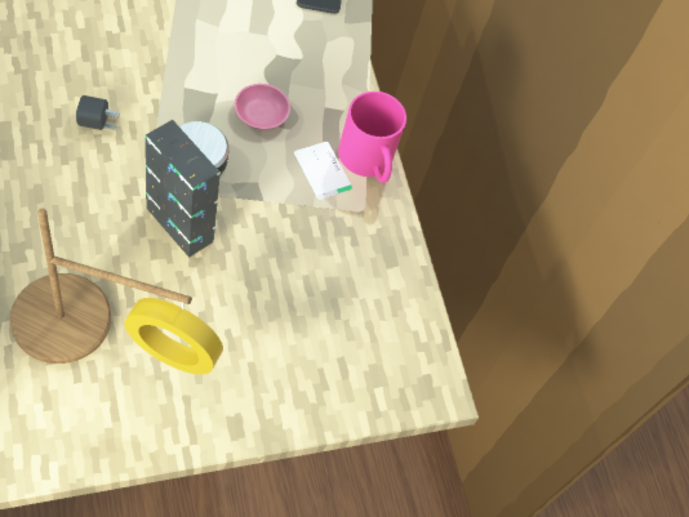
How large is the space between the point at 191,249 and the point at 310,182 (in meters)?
0.205

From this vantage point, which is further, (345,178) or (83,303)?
(345,178)

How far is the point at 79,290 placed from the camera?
1330 millimetres

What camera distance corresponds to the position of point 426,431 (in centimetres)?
134.7

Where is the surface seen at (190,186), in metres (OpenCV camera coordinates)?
(-0.182, -0.085, 1.247)

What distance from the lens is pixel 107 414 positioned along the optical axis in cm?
127.3

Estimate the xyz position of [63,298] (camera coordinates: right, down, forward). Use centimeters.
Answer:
(-35.1, 5.0, 132.2)

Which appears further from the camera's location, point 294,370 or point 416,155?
point 416,155

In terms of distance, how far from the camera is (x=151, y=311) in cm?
113.7

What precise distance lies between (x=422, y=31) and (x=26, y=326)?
3.829ft

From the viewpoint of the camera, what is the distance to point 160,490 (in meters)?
2.184

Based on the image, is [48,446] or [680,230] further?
[680,230]

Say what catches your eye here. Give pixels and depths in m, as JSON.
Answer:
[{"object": "bowl", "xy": [262, 106], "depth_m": 1.525}, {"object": "mug", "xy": [374, 121], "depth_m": 1.511}, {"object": "plug", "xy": [94, 114], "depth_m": 1.438}]

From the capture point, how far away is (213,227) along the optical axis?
137.2 cm

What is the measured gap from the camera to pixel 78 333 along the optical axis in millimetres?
1303

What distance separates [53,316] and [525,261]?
0.843 m

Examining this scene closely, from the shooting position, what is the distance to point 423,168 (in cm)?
226.8

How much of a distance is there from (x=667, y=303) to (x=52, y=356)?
2.594ft
